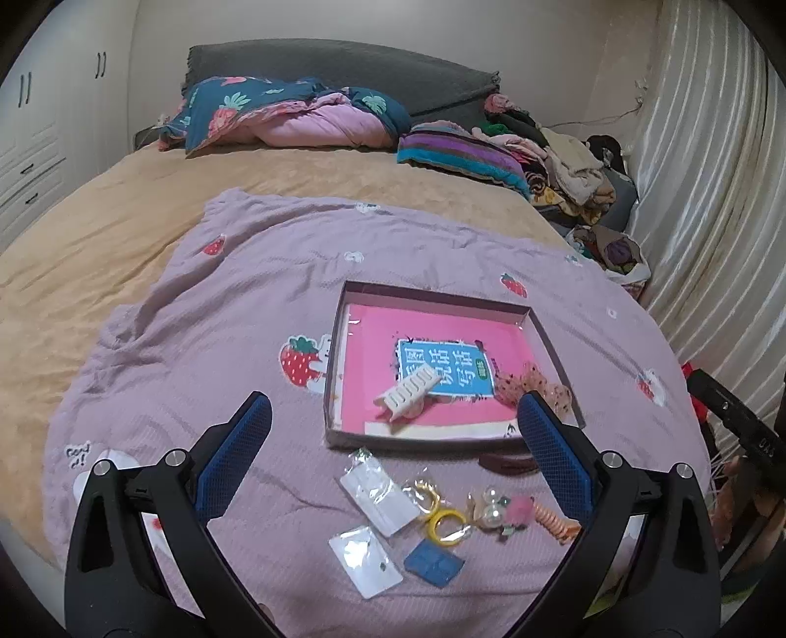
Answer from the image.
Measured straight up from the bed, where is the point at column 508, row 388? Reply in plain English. Measured up from the bed, the point at column 508, row 388 is at 0.8 inches.
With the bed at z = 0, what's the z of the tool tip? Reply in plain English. The tool tip's height over the bed is 6.8 inches.
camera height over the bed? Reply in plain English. The camera is 11.2 inches above the bed.
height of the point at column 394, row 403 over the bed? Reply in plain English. Relative to the bed, the height of the point at column 394, row 403 is 1.3 inches.
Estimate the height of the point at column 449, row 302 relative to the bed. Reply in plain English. Relative to the bed, the height of the point at column 449, row 302 is 0.6 inches.
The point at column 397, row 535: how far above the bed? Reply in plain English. Measured up from the bed, the point at column 397, row 535 is at 0.0 inches.
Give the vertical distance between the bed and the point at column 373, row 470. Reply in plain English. The point at column 373, row 470 is 0.7 inches above the bed.
